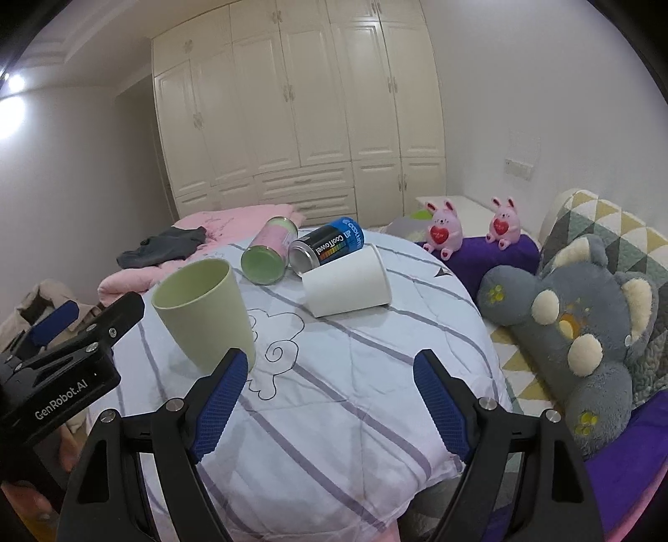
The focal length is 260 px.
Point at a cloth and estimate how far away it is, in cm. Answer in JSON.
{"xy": [177, 243], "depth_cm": 99.3}
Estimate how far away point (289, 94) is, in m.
1.54
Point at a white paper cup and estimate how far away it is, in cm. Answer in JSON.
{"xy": [351, 283], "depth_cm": 26.4}
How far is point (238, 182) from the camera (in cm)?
191.2
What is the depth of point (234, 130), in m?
1.68
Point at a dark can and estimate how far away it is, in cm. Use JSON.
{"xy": [342, 236], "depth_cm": 37.1}
